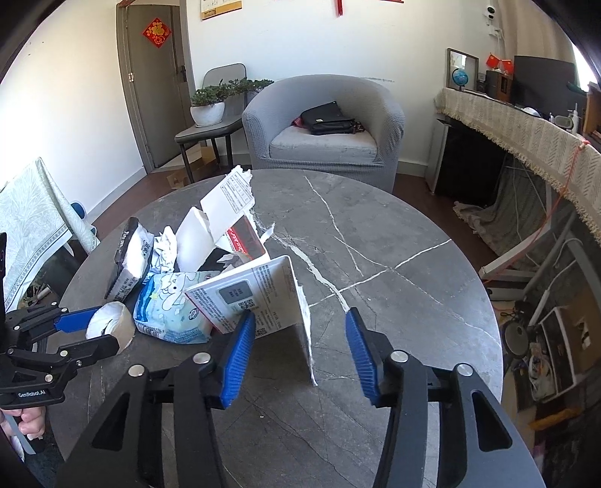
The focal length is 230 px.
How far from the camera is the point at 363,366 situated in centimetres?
8.0

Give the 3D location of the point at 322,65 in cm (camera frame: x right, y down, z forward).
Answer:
(14.5, -118.2, 109.6)

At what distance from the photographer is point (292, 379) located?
131 mm

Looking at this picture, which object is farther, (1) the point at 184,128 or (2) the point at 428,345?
(1) the point at 184,128

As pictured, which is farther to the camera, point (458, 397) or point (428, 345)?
point (428, 345)

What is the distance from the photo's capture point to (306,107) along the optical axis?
46.53 inches

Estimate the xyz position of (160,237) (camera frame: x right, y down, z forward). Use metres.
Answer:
(-0.131, -0.015, 0.189)

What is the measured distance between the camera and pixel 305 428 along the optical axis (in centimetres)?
10.7

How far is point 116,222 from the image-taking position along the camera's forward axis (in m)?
1.326

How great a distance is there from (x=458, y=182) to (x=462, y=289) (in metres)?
1.372

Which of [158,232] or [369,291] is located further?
[158,232]

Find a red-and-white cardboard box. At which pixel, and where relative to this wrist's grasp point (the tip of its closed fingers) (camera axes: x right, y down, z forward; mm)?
(263, 297), offset (-19, -15, -19)

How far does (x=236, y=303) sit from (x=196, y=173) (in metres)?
1.701

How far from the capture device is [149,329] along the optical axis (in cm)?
14.4

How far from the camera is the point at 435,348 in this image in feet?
0.441

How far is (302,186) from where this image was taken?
308 mm

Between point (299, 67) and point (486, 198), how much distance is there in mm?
1482

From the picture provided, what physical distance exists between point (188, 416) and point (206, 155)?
1971 millimetres
